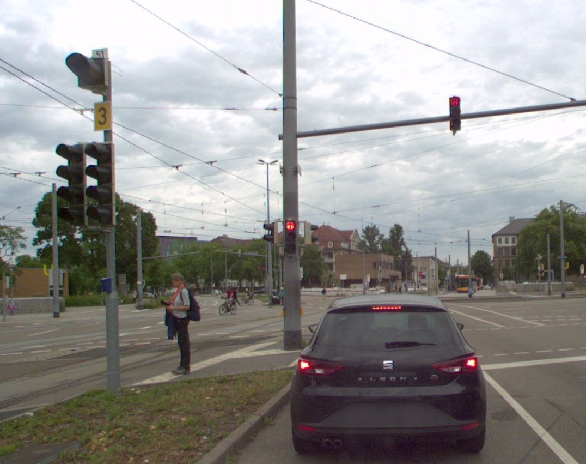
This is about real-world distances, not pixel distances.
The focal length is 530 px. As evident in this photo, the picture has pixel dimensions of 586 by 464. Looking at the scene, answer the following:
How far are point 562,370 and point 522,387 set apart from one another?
200 centimetres

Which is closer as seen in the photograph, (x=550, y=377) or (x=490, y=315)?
(x=550, y=377)

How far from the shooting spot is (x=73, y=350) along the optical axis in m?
15.6

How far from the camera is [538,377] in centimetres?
792

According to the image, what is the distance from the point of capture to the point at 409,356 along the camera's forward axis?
4.15 metres

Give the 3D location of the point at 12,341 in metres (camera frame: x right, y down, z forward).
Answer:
(-9.79, 3.99, 20.87)

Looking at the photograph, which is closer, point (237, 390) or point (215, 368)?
point (237, 390)

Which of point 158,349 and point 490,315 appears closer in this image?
point 158,349

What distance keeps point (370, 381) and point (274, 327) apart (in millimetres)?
17972

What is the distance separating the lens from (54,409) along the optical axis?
7.17 m

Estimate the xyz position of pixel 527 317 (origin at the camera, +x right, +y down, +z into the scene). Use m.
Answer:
(11.49, 4.02, 23.77)

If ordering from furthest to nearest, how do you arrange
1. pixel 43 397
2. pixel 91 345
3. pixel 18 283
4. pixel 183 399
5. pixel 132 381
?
pixel 18 283, pixel 91 345, pixel 132 381, pixel 43 397, pixel 183 399

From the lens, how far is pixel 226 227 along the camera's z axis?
1335 inches

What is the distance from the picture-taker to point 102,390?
8.10 meters

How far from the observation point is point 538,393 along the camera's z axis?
671 cm

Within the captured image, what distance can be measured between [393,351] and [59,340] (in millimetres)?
18739

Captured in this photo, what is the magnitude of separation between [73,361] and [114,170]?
7.46m

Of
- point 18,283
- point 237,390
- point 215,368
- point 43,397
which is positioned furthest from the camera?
point 18,283

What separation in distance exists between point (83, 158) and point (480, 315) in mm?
22190

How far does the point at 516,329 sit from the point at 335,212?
12.9 metres

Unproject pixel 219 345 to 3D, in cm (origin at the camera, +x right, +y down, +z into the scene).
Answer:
(-197, 330, 1574)

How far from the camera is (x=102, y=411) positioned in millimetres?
6793

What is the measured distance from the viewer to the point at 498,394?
6.79 meters
